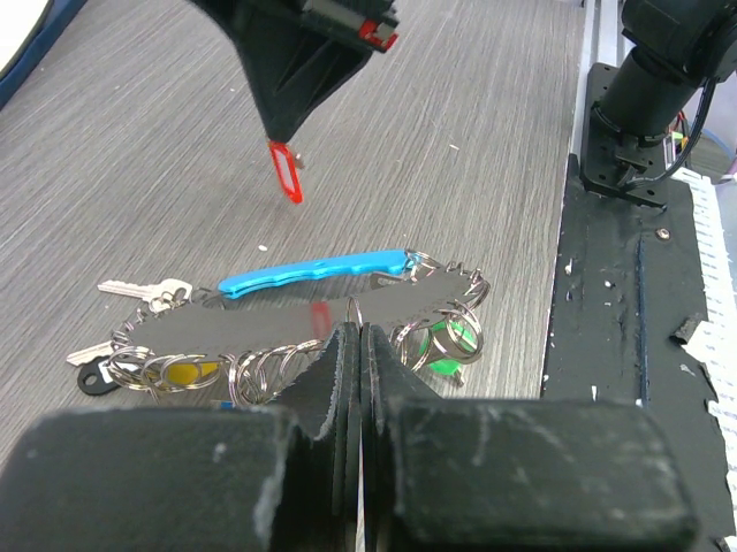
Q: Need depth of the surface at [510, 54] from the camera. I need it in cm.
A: It's roughly 47.8 centimetres from the lens.
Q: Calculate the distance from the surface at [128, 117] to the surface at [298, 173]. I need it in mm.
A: It comes to 142 millimetres.
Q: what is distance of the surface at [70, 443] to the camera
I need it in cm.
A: Close to 3.2 centimetres.
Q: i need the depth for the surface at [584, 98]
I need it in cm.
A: Maybe 44.9 centimetres.
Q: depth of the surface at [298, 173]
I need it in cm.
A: 33.6 centimetres, roughly.
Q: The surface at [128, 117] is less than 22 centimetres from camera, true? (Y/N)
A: N
